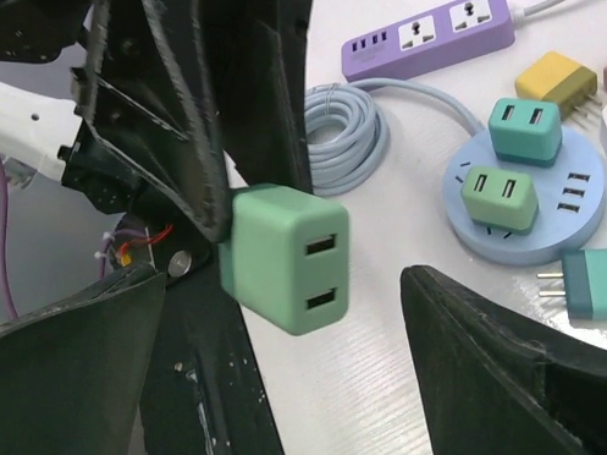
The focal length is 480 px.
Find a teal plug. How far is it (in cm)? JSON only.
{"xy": [527, 132], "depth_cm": 30.7}
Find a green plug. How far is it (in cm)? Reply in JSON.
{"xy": [285, 255], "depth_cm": 14.0}
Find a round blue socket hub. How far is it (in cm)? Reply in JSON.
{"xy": [569, 187], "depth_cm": 32.1}
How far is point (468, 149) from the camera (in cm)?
37.2
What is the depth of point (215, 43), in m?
0.200
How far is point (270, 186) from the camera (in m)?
0.168
